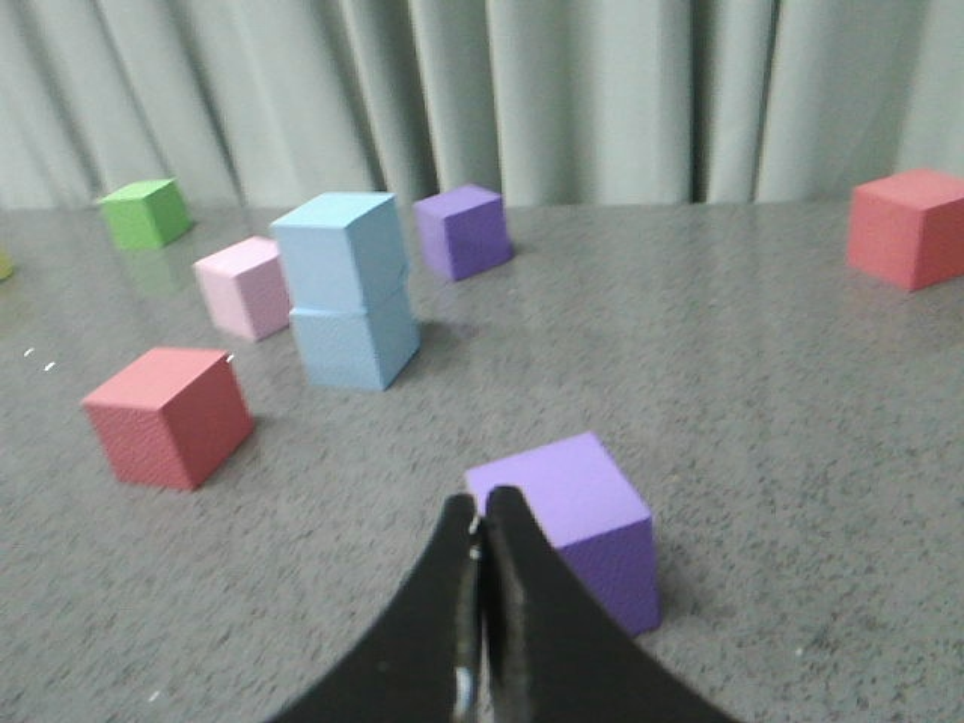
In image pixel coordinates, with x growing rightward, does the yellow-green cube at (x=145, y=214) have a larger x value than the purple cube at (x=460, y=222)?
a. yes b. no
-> b
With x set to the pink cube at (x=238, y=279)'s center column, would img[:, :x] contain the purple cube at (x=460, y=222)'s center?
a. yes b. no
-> b
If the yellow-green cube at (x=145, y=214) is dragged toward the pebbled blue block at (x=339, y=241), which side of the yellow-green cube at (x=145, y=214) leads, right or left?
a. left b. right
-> b
